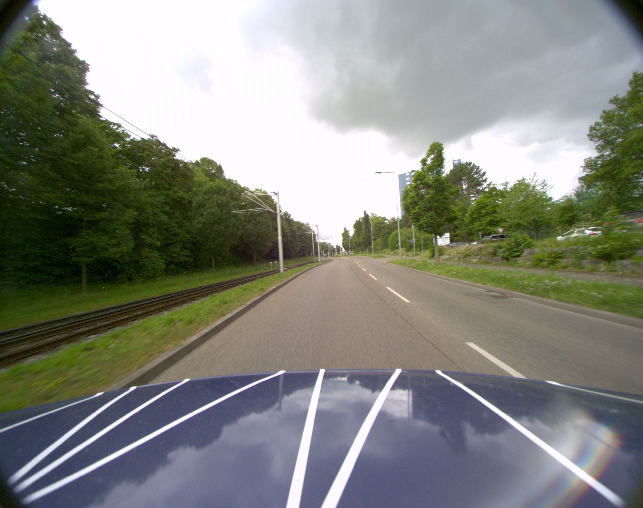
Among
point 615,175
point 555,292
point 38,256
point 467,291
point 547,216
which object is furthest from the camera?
point 547,216

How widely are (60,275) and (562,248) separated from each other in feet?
90.6

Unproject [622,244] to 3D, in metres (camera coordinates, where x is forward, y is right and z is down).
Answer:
(8.30, 11.03, -0.44)

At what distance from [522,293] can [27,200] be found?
72.8ft

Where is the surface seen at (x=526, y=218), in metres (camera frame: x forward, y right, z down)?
(32.57, 29.43, -5.51)

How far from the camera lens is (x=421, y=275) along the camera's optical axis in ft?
47.8

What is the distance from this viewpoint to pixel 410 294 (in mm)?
8742

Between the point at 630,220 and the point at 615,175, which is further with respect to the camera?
the point at 615,175

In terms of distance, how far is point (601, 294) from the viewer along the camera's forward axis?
18.4 feet

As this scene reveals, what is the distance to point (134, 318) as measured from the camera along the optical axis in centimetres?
806

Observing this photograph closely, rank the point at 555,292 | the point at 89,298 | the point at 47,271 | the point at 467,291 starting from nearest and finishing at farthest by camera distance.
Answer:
1. the point at 555,292
2. the point at 467,291
3. the point at 89,298
4. the point at 47,271

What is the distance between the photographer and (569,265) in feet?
33.3

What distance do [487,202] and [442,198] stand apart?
107 ft

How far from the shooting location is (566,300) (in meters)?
6.00

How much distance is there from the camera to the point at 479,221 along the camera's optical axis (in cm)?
4115

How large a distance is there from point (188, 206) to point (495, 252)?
31357 mm

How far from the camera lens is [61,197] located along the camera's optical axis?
12017 millimetres

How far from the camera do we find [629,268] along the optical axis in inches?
317

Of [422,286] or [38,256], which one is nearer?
[422,286]

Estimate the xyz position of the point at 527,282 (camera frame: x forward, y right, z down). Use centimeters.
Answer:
(791, 716, 90)

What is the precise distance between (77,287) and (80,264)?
5.13 feet

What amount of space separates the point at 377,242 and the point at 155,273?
64.9 meters

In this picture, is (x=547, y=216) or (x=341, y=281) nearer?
(x=341, y=281)
